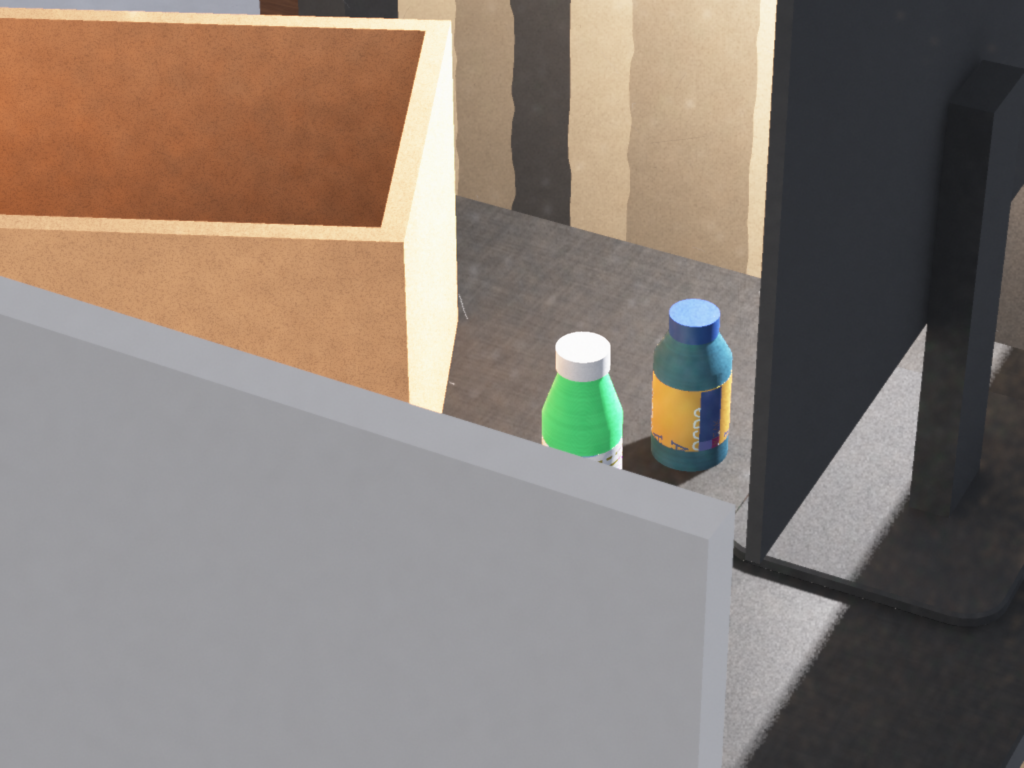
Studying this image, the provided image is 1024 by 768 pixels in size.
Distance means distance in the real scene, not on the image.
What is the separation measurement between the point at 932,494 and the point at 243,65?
496 mm

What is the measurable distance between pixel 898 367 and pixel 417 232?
0.371m

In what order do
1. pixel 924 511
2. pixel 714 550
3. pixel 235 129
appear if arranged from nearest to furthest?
pixel 714 550, pixel 924 511, pixel 235 129

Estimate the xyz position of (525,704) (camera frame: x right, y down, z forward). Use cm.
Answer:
(0.5, 10.8, 88.4)

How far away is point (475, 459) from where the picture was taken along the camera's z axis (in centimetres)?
84.0

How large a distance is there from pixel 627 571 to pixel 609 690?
2.07 inches

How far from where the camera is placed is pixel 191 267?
1413 millimetres

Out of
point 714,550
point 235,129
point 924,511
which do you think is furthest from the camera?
point 235,129

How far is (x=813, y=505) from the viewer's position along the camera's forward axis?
1.548 metres

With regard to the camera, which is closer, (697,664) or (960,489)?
(697,664)

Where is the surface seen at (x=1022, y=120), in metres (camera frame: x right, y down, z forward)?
(0.304, -0.157, 1.559)

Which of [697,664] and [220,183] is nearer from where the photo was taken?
[697,664]

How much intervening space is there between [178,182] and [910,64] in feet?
1.797

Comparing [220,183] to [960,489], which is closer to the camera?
[960,489]

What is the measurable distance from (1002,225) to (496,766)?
66.3 centimetres

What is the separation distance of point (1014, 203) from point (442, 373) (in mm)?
513

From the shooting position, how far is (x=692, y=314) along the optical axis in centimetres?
155.4

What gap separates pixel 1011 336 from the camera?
197.9 cm

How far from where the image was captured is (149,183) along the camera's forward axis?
5.490 ft

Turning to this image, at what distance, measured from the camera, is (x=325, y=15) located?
84.39 inches

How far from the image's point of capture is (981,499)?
5.089ft

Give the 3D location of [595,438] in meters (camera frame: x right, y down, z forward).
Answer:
(0.046, 0.030, 1.455)

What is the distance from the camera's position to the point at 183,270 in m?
1.414
